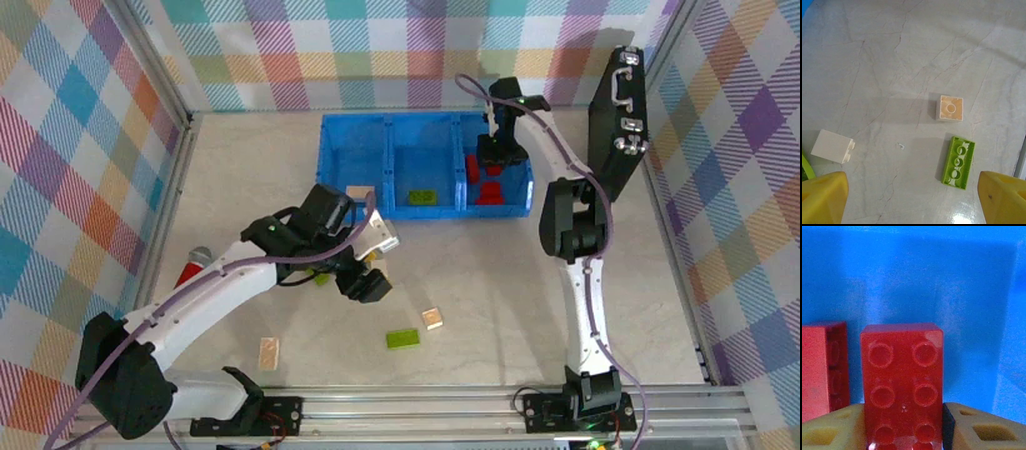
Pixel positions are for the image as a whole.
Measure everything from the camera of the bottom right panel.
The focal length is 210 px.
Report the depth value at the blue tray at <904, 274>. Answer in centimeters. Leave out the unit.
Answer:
12.0
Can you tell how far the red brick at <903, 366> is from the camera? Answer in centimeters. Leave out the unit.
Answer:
8.0
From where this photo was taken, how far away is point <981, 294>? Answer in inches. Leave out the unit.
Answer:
4.8
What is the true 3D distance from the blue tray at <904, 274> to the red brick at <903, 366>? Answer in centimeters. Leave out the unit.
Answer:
6.1
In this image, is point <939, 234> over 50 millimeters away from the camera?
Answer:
yes
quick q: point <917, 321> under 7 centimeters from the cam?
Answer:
no
